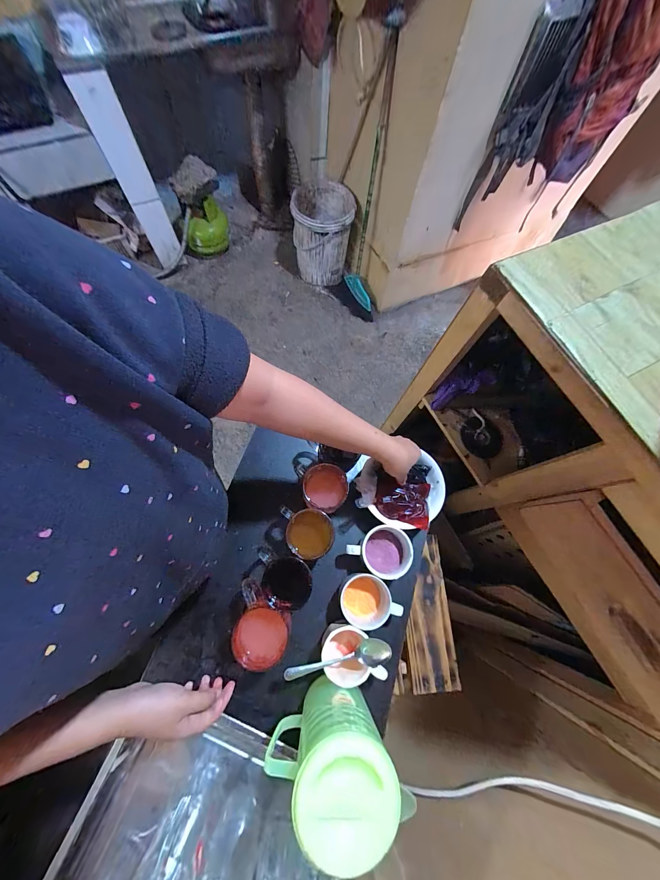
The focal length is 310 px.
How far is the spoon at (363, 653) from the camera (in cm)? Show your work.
Edge pixels: (286, 681), (386, 642)
Actual size across the line of sight ~ 15.5 cm
Size in pixels = sqrt((386 - 286)**2 + (681 - 642)**2) = 107 px
Depth = focal length * actual size / size in pixels = 310 * 15.5 / 107 = 44.9 cm
